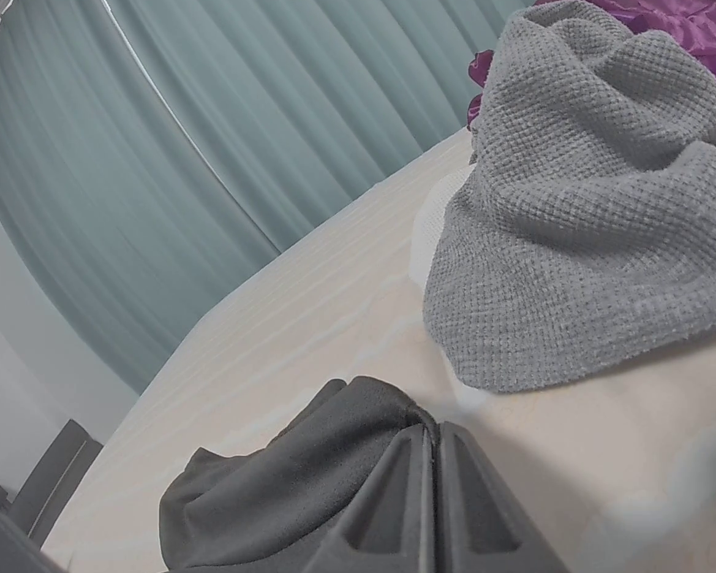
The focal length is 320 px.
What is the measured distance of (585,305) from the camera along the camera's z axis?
0.08m

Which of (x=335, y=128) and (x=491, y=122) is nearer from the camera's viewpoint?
(x=491, y=122)

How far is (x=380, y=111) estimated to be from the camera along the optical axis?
3.954ft

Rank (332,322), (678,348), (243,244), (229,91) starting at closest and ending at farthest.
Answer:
(678,348), (332,322), (229,91), (243,244)

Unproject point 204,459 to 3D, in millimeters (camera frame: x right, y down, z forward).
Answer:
(-120, 129, 220)

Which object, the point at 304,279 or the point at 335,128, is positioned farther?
the point at 335,128

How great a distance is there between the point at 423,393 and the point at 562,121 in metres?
0.14

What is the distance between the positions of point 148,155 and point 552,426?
71.33 inches

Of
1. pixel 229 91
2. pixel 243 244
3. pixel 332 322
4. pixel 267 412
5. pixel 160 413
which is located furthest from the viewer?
pixel 243 244

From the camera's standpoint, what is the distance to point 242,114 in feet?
4.12

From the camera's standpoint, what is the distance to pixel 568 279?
3.35 inches

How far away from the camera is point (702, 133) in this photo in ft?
0.20

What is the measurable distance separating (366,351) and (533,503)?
148mm

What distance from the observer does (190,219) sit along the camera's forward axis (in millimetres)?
1502

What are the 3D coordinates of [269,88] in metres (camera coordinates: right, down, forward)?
(-0.403, -0.812, 1.197)

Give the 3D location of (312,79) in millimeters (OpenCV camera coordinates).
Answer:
(-220, -835, 1168)

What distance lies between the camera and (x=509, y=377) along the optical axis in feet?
0.34

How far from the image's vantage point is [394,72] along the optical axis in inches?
44.36

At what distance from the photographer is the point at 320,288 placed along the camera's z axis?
1.368 ft

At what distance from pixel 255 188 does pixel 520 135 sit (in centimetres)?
145.5

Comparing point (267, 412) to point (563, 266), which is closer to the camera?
point (563, 266)

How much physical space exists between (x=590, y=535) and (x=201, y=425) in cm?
35.4

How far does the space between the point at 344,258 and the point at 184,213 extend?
4.502 ft
